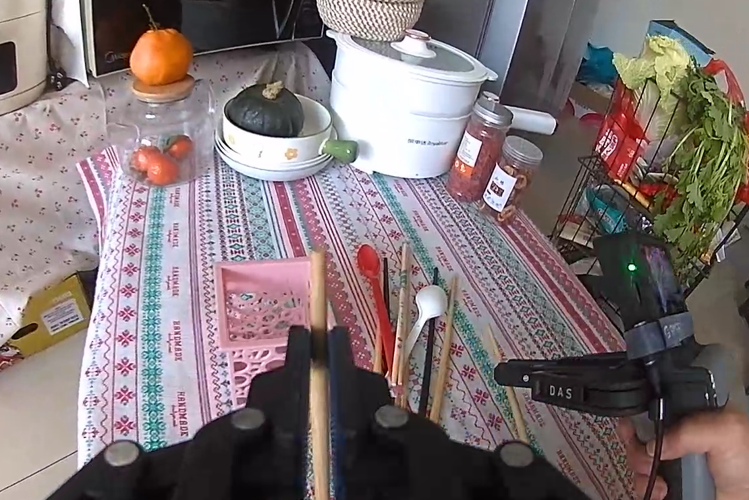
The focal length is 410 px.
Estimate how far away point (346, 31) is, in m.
0.532
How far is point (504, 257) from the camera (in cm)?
48.8
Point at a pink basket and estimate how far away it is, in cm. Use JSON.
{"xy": [263, 296], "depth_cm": 30.5}
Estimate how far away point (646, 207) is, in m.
0.469
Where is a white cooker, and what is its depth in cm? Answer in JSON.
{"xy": [402, 100], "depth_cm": 49.0}
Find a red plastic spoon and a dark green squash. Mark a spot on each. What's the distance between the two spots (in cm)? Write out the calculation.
Red plastic spoon: at (366, 254), depth ≈ 44.7 cm
Dark green squash: at (263, 109), depth ≈ 48.9 cm
Difference across the image ≈ 21.7 cm
Depth difference = 48.9 - 44.7 = 4.2 cm
Distance = √(difference across the image² + depth difference²) = √(21.7² + 4.2²) = 22.1 cm
